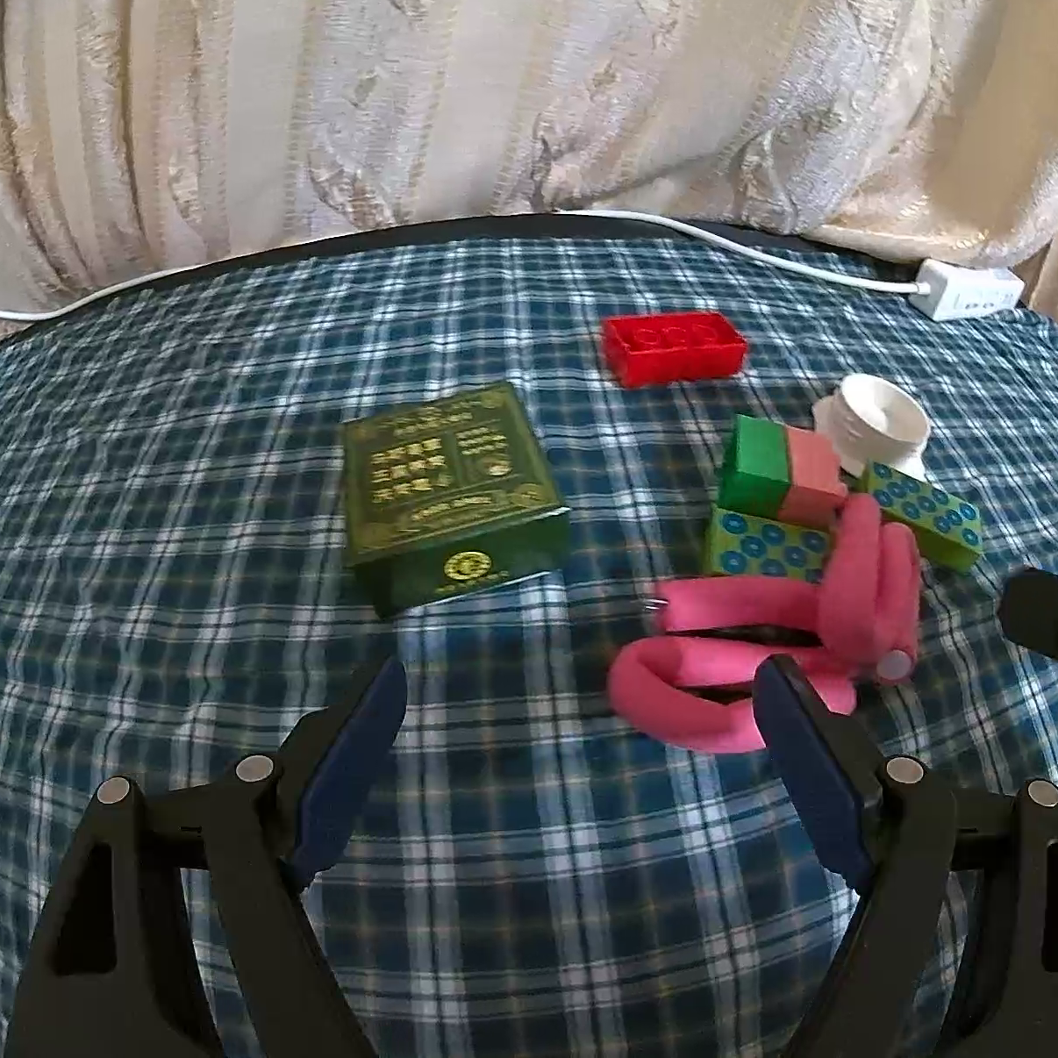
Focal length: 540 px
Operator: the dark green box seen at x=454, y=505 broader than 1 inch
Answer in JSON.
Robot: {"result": true}
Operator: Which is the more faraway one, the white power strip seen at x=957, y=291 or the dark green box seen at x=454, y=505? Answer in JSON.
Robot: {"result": "white power strip"}
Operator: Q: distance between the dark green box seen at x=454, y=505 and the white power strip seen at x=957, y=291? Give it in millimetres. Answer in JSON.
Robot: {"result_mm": 426}
